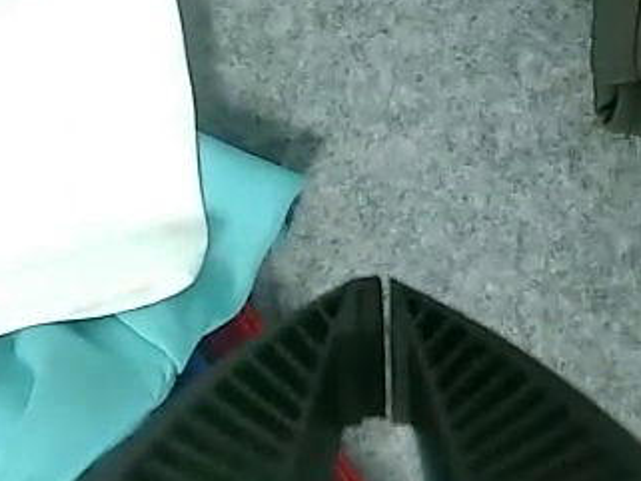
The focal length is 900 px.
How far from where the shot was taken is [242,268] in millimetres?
234

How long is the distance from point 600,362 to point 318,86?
10.9 centimetres

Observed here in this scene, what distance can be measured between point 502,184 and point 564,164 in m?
0.02

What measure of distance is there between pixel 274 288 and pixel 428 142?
6.1cm

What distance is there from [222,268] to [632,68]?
116 millimetres

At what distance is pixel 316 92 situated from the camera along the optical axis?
0.25 metres

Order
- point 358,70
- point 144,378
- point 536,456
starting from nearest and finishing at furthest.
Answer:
point 536,456 < point 144,378 < point 358,70

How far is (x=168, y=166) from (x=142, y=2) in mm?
42

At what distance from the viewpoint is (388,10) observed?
237 mm

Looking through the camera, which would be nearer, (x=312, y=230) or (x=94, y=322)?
(x=94, y=322)

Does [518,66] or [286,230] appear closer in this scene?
[518,66]

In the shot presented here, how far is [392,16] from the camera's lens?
237mm

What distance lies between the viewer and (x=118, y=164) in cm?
23.5

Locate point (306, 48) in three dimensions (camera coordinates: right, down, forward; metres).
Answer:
(-0.004, -0.052, 0.244)

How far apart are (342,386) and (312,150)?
13.3cm

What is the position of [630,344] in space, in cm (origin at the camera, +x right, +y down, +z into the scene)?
(8.5, 2.9, 24.5)

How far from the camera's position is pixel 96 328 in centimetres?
22.8

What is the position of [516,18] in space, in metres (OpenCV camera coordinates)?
(0.051, -0.058, 0.230)

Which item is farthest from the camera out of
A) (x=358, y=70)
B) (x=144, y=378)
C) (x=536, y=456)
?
(x=358, y=70)

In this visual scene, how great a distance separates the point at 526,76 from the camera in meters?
0.23

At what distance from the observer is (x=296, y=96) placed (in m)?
0.25

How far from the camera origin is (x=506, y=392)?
0.11 m
